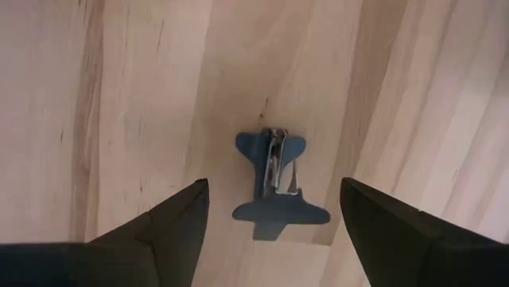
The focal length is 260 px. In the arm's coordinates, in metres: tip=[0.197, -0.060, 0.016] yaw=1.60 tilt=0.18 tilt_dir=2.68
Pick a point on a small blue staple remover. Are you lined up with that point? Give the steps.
Small blue staple remover: at (273, 185)
Where the gripper would land: (268, 171)
Offset right in the picture ~ 0.003 m
Offset up in the picture ~ -0.008 m
Picture right, in the arm's axes = (cos(yaw), sin(yaw)) = (cos(1.60), sin(1.60)) = (-0.029, 1.000)
Picture up, in the arm's axes = (-sin(yaw), cos(yaw)) = (-1.000, -0.029)
Move = offset right * picture right + offset up * picture up = 0.003 * (-0.029, 1.000) + (-0.008) * (-1.000, -0.029) = (0.008, 0.003) m
New position = tip + move = (0.197, -0.060) + (0.008, 0.003) = (0.205, -0.057) m
Length of the move = sqrt(0.008**2 + 0.003**2) = 0.009 m
Lined up (within 0.02 m)? 0.009 < 0.02, so yes
